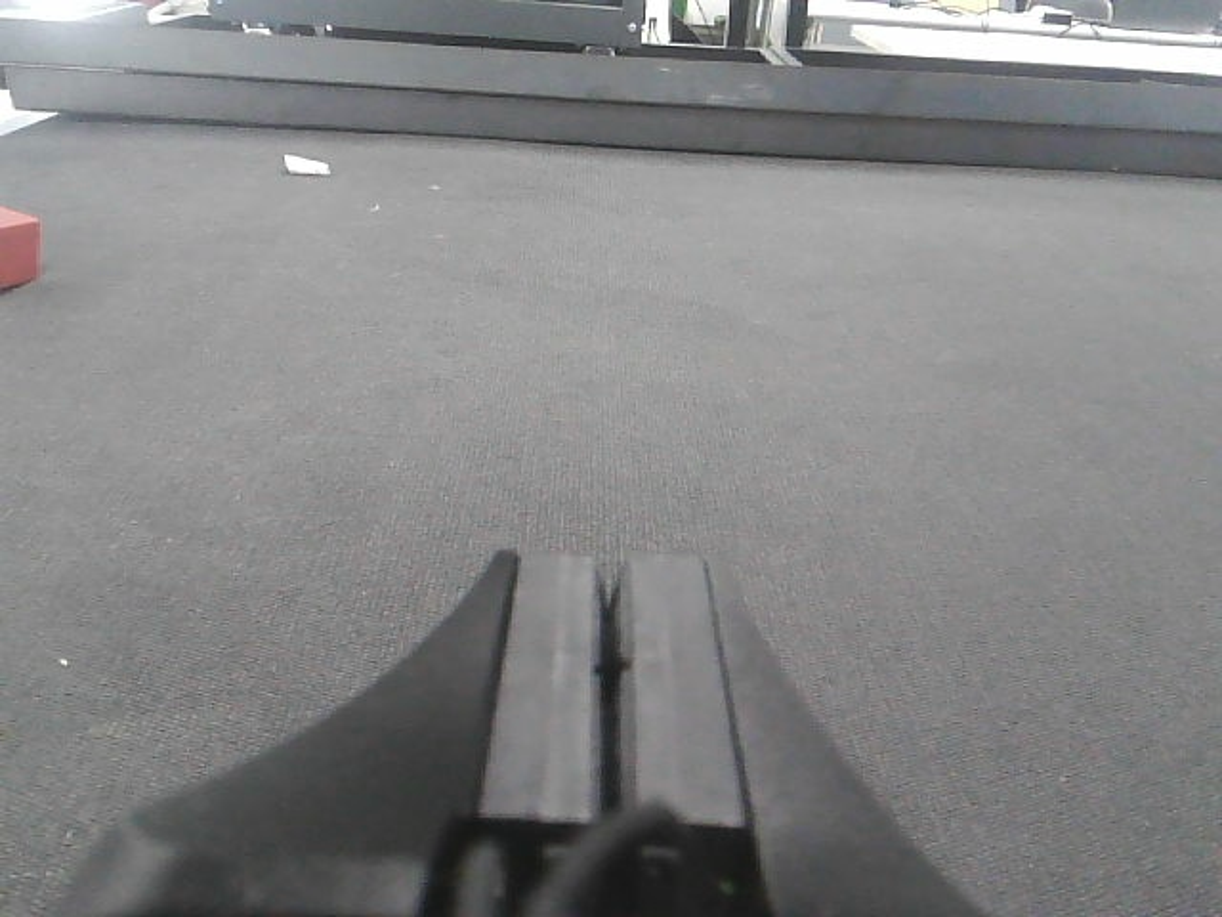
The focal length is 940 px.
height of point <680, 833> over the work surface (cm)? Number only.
14.2
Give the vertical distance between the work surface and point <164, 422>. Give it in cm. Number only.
0.0
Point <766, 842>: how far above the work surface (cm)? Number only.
14.5
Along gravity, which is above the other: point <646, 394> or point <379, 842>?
point <379, 842>
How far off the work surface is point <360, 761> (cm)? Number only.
14.5
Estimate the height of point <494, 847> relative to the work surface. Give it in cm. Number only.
14.2
